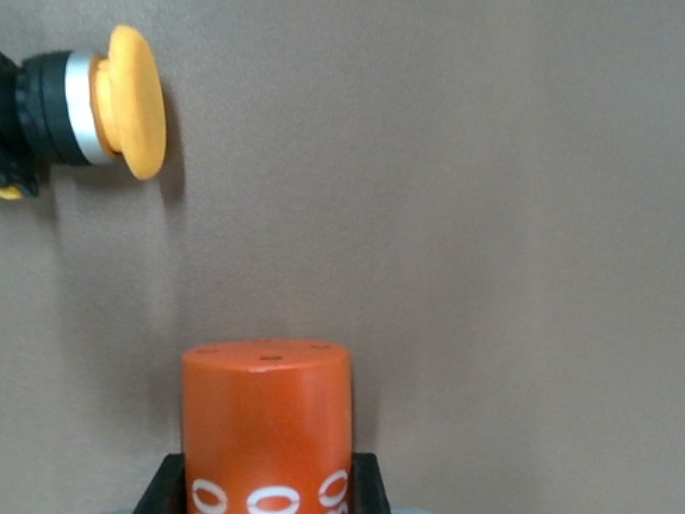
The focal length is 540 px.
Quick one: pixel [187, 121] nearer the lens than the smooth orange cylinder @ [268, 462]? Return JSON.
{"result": false}

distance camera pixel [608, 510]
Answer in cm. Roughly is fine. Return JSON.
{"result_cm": 19}

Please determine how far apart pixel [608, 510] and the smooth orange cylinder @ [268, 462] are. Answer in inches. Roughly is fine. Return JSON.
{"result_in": 5}

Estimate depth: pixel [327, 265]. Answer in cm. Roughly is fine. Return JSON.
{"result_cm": 17}

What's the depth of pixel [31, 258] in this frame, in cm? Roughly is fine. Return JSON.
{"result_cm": 15}

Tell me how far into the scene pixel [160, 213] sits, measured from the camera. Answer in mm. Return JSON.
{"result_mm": 161}

